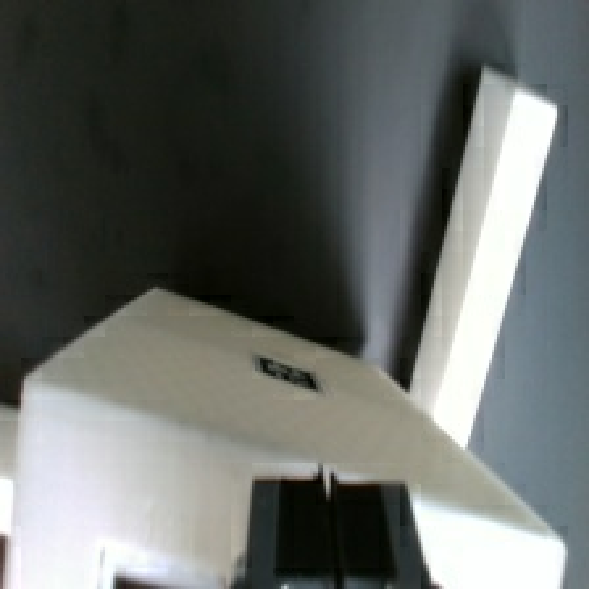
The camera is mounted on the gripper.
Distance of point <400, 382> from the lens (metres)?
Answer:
Roughly 0.241 metres.
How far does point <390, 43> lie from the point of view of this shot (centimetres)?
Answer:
The camera is 19.4 centimetres from point <390, 43>.
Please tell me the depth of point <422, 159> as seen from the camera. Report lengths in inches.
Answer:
Maybe 8.2 inches.
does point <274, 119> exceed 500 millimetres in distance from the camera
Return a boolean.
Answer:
False
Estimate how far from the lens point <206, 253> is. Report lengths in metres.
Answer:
The depth is 0.212 metres.
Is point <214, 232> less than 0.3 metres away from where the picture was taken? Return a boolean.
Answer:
True
